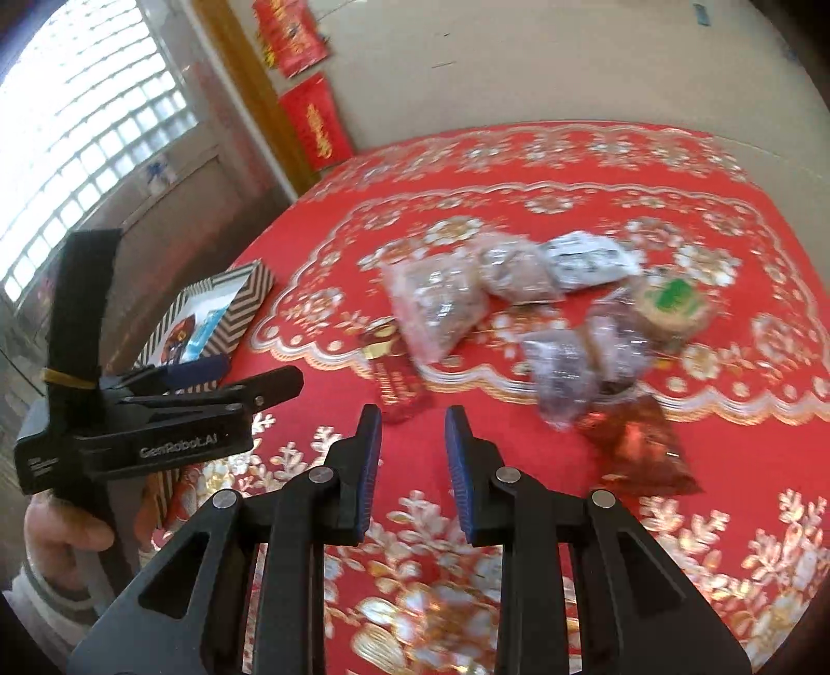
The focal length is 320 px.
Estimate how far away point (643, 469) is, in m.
0.096
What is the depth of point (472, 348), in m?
0.212
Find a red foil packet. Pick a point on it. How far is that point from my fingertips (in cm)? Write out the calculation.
Where the fingertips would meet: pixel (413, 428), depth ~ 12.9 cm
Red foil packet: pixel (402, 392), depth ~ 20.2 cm
Forward = object depth - fingertip depth = 20.2 - 12.9 = 7.3 cm
Right of the fingertips ~ -0.7 cm
Down from the fingertips ~ -0.3 cm
Distance = sqrt(forward**2 + right**2 + down**2) = sqrt(7.3**2 + (-0.7)**2 + (-0.3)**2) = 7.3 cm
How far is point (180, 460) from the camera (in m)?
0.092
